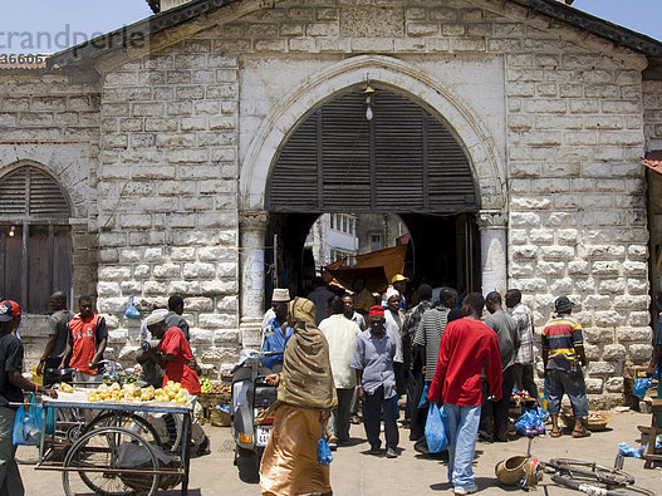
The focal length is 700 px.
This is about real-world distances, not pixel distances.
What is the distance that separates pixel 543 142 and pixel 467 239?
2633 mm

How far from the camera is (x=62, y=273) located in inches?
463

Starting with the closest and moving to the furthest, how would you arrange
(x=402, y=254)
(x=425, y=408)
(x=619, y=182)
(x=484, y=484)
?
(x=484, y=484)
(x=425, y=408)
(x=619, y=182)
(x=402, y=254)

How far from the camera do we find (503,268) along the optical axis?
10877mm

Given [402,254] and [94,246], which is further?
[402,254]

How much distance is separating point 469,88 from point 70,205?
22.2 ft

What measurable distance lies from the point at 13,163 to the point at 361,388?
23.9 feet

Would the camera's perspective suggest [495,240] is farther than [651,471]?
Yes

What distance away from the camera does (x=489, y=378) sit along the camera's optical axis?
6960 millimetres

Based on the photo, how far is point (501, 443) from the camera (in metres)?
8.83

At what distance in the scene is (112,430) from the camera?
20.2 ft

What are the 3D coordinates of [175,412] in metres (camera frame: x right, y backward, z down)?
(-1.35, -6.10, 1.42)

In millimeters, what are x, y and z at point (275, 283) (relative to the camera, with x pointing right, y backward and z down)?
(-902, -11492, 574)

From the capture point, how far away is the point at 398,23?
11.0 m

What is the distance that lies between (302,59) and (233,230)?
2884 millimetres

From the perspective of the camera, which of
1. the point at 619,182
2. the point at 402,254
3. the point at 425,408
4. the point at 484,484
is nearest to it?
the point at 484,484

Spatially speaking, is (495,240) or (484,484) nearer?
(484,484)

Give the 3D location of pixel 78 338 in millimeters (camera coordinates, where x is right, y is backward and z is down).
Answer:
(-3247, -9073, 1163)

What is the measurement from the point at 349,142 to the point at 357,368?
429 centimetres

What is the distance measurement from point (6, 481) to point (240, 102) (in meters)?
6.66

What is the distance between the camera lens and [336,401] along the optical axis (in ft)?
20.2

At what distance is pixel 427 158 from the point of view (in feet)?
36.6

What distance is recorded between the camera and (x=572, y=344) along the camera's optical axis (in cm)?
892
